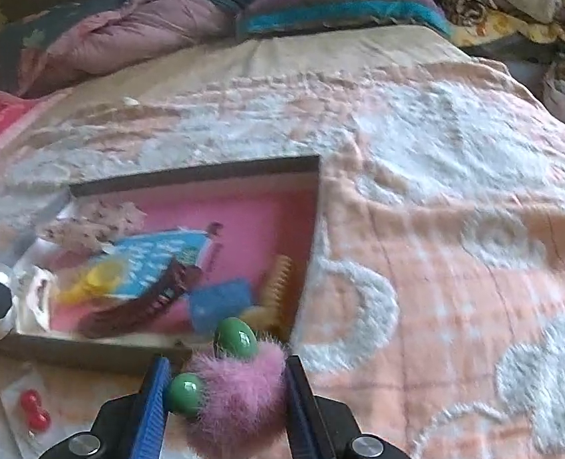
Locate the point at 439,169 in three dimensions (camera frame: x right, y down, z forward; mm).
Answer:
(165, -65, 407)

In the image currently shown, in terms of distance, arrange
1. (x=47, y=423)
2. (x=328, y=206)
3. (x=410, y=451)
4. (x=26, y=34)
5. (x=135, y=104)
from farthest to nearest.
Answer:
(x=26, y=34), (x=135, y=104), (x=328, y=206), (x=47, y=423), (x=410, y=451)

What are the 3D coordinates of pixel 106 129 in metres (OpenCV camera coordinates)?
(-0.301, -0.181, 0.655)

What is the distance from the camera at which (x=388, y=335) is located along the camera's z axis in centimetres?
24.9

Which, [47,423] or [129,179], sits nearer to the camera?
[47,423]

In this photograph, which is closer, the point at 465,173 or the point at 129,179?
the point at 465,173

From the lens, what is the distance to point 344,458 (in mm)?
72

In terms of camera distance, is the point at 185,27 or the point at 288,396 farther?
the point at 185,27

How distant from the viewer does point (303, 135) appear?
51.9cm

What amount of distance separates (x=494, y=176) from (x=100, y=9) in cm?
136.7

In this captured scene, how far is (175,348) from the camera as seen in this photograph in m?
0.218

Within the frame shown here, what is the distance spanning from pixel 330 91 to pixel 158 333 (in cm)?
51.2

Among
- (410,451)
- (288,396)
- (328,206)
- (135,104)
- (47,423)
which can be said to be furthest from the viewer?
(135,104)

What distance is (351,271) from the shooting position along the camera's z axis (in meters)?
0.301

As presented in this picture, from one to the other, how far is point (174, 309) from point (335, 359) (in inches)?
5.06

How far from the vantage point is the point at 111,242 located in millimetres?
380

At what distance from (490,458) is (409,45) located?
2.937ft

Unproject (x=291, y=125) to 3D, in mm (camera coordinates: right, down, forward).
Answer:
(15, -144, 557)

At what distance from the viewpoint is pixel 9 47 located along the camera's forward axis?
3.837 ft

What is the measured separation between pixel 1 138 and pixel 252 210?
86.6cm

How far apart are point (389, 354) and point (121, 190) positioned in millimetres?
342

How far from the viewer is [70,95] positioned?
3.733 feet

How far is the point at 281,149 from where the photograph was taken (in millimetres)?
499
